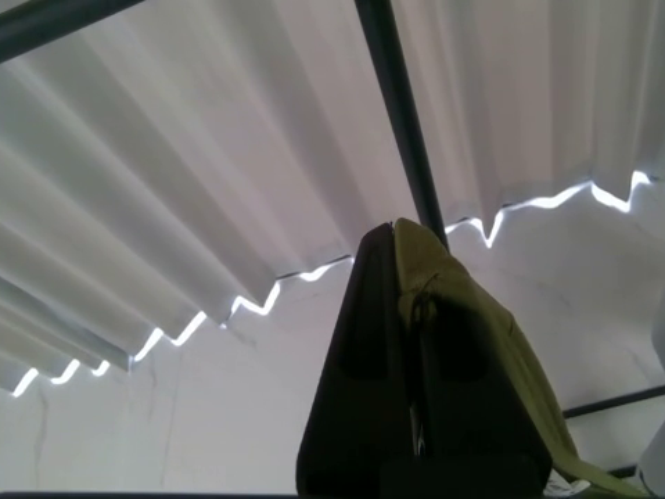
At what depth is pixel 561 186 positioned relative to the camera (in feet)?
4.576

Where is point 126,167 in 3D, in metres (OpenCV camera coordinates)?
(-0.506, -0.203, 1.132)

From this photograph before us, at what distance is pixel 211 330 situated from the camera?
5.336ft

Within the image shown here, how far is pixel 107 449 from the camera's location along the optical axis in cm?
145.4

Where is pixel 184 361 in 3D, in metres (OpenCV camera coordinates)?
(-0.509, 0.387, 1.580)

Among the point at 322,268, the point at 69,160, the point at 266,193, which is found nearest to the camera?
the point at 69,160

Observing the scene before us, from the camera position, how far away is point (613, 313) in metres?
1.139

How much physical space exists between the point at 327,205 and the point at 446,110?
422 mm

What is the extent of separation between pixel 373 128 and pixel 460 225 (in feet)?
1.684

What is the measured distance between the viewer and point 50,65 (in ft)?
3.085

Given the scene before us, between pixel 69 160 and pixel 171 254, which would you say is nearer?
pixel 69 160

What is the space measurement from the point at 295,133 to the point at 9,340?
3.983 ft

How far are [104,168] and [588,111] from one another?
1.276 m

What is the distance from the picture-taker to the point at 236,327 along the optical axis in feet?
5.224

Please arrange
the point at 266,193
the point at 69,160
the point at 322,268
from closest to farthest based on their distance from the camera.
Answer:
the point at 69,160
the point at 266,193
the point at 322,268

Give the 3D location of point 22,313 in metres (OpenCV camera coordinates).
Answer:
(-0.925, 0.193, 1.380)

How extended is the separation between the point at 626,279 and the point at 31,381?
211.6cm

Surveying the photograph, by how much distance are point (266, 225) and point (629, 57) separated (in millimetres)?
1080

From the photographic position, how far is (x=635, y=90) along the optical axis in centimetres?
111.2

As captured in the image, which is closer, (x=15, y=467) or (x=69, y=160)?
(x=69, y=160)

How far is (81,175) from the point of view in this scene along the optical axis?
1.136 metres

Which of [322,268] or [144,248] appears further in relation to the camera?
[322,268]

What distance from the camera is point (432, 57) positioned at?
1.054m
